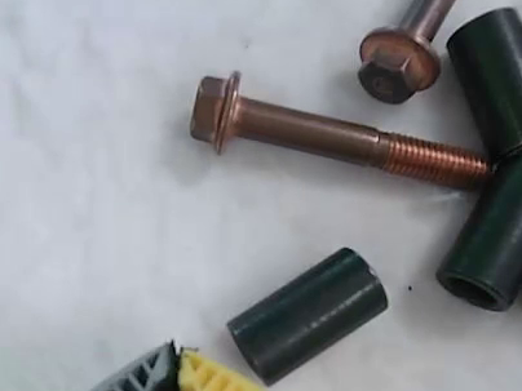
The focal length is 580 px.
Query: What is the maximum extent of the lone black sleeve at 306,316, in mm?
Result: about 38 millimetres
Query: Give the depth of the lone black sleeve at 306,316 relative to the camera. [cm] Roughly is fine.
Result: about 14 centimetres
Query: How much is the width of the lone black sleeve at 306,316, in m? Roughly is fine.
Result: about 0.02 metres
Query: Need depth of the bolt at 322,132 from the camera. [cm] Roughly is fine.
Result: about 15 centimetres
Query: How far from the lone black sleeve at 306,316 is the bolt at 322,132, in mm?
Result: about 47 millimetres
